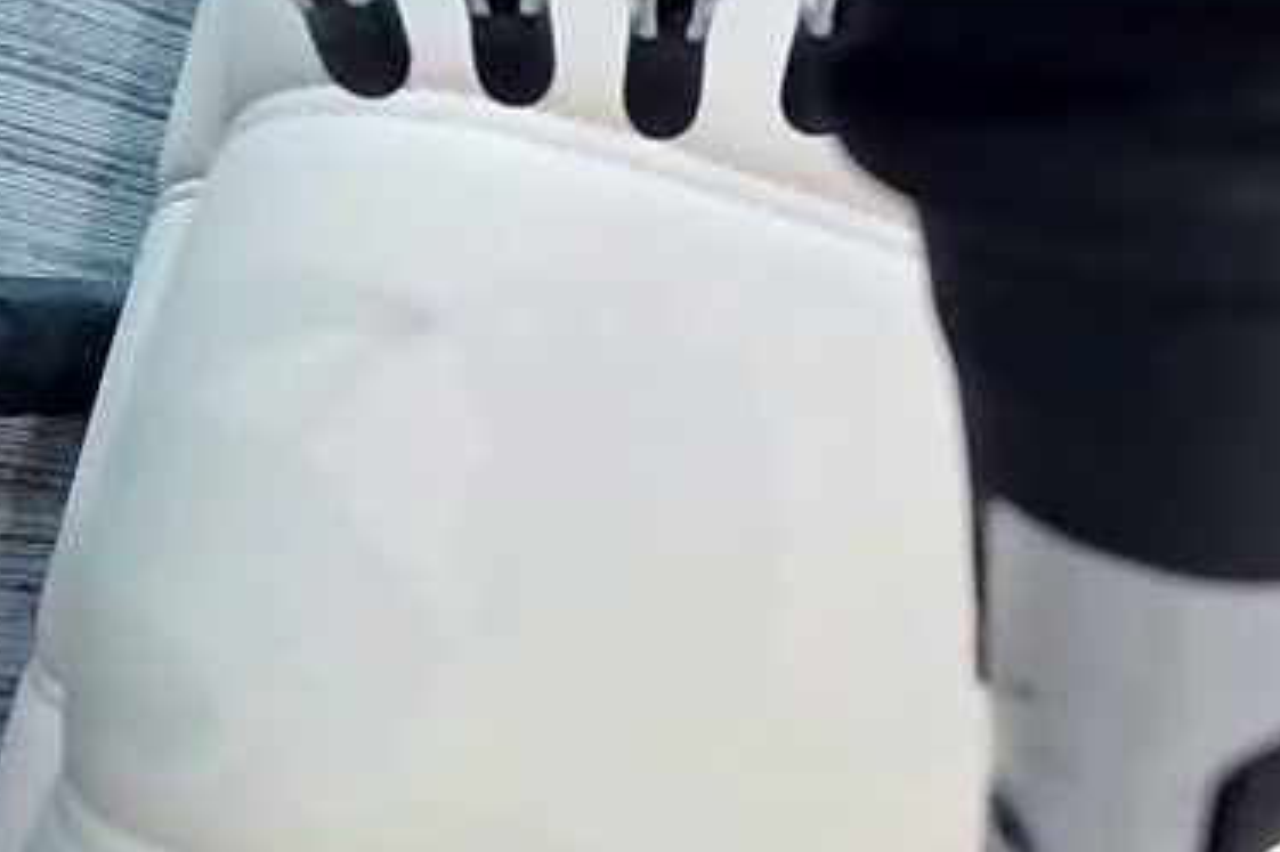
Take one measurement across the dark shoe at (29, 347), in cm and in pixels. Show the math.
Physical span ≈ 6.6 cm
Endpoints: (29, 278), (29, 412)
Span in pixels = 412 − 278 = 134 px
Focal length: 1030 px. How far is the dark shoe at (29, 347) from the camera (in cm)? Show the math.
Distance = focal length × physical span / span in pixels = 1030 × 6.6 / 134 = 50.7 cm
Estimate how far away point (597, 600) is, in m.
0.23
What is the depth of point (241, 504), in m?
0.24
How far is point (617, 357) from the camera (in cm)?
24.3
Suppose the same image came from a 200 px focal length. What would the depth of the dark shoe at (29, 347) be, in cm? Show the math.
Distance = focal length × physical span / span in pixels = 200 × 6.6 / 134 = 9.9 cm
